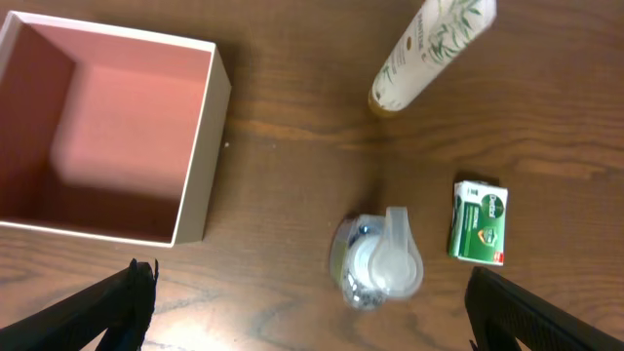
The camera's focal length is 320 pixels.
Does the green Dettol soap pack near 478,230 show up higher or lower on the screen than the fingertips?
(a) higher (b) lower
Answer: a
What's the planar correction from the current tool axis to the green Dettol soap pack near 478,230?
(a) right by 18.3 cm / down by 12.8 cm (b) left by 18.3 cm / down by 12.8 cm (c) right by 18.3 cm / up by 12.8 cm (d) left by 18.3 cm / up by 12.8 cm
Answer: a
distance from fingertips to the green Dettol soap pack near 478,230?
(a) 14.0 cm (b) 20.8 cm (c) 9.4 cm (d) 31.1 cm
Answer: d
